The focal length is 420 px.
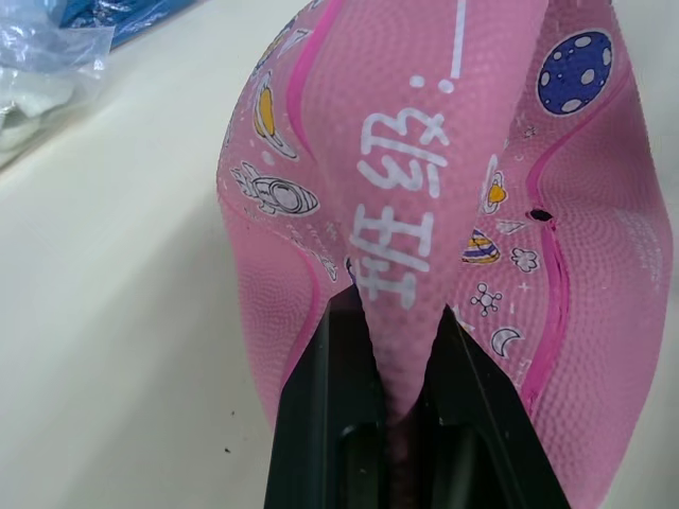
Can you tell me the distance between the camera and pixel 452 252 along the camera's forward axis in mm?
61

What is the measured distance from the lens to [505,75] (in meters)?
0.064

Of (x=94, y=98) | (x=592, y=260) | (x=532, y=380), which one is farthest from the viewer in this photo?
(x=94, y=98)

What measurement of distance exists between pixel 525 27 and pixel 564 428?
0.082m

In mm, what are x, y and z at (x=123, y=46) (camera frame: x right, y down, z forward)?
(-210, -202, 398)

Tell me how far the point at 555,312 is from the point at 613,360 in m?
0.018

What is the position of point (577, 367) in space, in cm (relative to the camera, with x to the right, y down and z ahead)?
(5.7, 2.7, 9.9)

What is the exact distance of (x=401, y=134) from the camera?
0.198ft

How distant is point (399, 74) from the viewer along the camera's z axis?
62mm

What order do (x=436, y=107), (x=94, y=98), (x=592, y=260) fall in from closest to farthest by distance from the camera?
1. (x=436, y=107)
2. (x=592, y=260)
3. (x=94, y=98)

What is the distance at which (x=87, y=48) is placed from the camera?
13.37 inches

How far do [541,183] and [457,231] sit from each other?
0.094 m

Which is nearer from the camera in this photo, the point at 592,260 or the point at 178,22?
the point at 592,260

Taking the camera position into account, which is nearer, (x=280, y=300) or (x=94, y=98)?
(x=280, y=300)

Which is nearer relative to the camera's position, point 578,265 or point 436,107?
point 436,107

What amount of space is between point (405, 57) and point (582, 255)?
92 mm

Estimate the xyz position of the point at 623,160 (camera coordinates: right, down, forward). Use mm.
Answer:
(96, -32, 139)

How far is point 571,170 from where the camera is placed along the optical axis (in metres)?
0.138

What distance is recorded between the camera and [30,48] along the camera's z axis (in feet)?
1.079

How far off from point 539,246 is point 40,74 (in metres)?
0.370

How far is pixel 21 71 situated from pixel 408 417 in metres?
0.390

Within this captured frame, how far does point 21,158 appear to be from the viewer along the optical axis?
0.313 m

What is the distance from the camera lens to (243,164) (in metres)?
0.115
